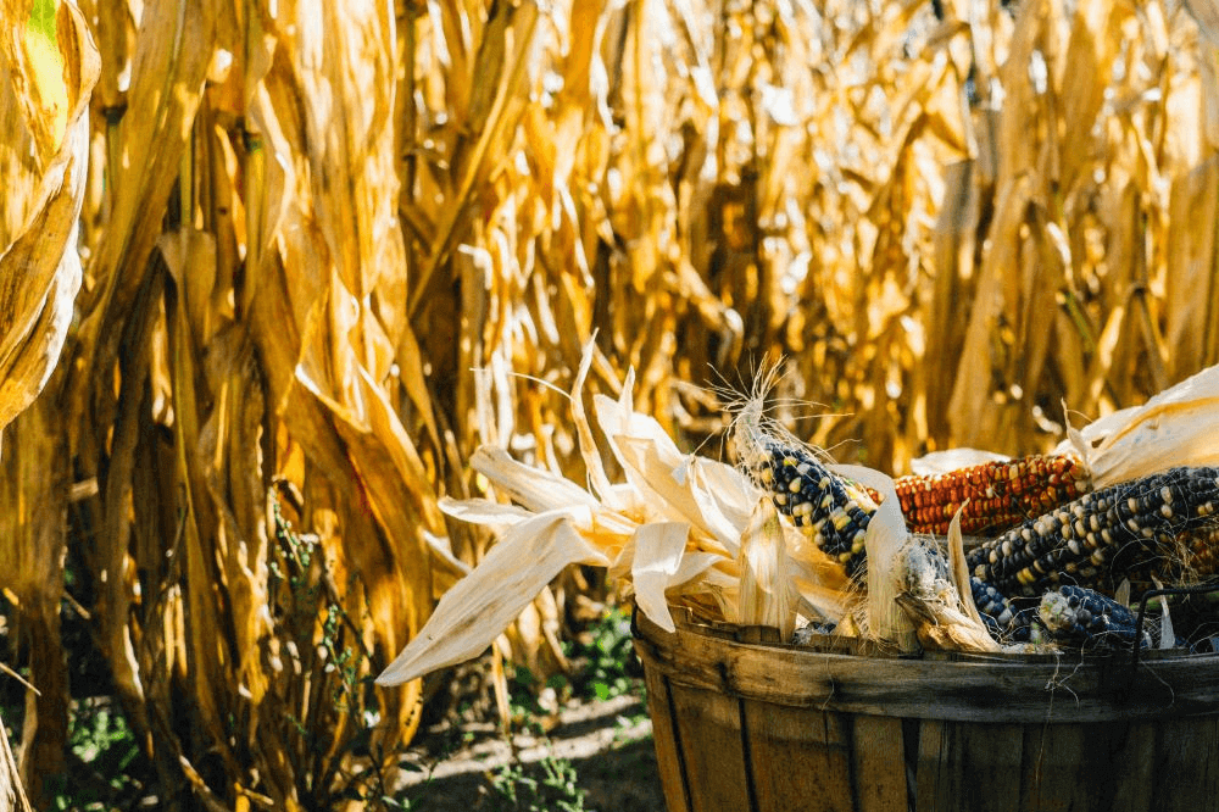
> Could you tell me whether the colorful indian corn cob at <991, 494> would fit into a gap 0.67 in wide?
nope
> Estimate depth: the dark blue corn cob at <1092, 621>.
33.3 in
